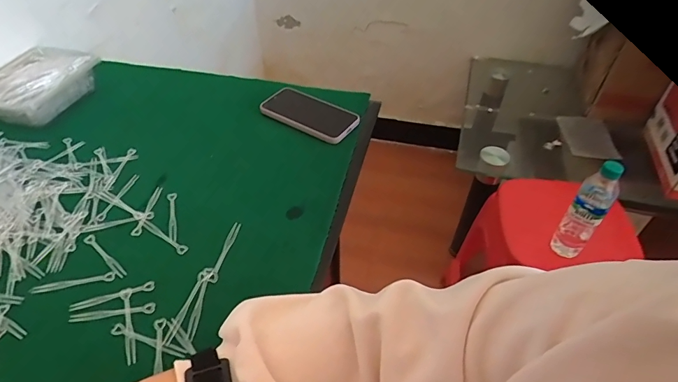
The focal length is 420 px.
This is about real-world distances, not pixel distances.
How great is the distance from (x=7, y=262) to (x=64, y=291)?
0.091 metres

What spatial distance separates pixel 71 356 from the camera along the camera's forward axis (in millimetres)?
412

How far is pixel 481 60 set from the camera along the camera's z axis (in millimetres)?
1451

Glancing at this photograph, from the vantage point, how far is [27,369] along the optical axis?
40.1 centimetres

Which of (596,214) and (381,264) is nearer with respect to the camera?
(596,214)

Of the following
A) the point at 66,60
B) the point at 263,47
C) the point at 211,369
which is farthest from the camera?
the point at 263,47

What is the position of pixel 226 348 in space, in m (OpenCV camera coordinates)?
(-0.097, 0.135, 0.356)

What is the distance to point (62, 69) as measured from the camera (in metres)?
0.662

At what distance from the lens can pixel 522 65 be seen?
1.399 meters

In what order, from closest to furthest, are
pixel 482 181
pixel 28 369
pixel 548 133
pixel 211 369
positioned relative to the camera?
pixel 211 369, pixel 28 369, pixel 482 181, pixel 548 133

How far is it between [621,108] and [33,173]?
4.253ft

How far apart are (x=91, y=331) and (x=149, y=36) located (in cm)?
89.6

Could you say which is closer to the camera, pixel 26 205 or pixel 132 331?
pixel 132 331

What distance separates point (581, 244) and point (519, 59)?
85.8 centimetres

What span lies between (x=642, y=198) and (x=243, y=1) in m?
1.342

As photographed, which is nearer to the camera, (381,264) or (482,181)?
(482,181)

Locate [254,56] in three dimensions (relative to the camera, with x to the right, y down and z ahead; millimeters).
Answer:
(-332, -527, 1630)

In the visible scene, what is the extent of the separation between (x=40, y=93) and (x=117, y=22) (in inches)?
20.33

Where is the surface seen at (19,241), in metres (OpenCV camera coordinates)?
(-0.384, 0.061, 0.502)

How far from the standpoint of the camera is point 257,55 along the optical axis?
163.4cm

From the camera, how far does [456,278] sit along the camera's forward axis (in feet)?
4.062

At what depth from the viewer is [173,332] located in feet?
1.395

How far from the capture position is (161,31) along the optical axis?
108.9 centimetres
